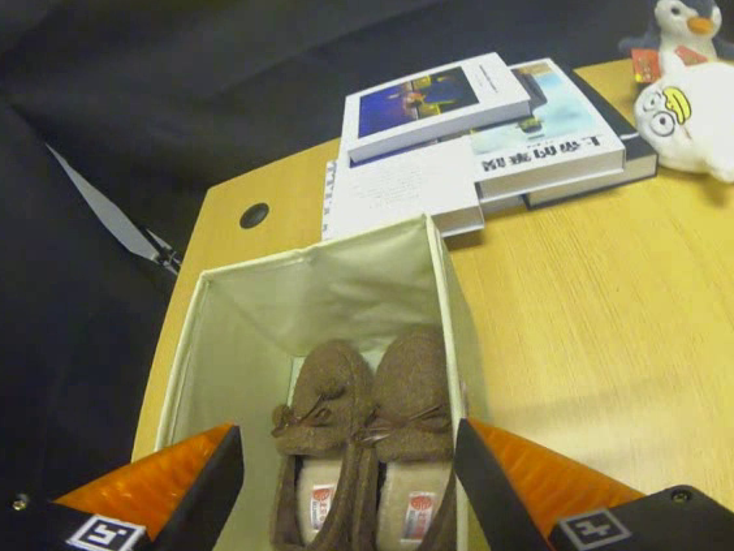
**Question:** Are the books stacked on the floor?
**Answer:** No, on the table.

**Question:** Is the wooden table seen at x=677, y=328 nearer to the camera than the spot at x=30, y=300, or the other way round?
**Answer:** The wooden table seen at x=677, y=328.

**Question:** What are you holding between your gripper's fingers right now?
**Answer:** Your gripper isn't holding anything; its fingers are open.

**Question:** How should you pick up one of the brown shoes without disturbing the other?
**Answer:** Grip just one shoe gently by its side or heel edge and lift it straight up, clear of the box walls.

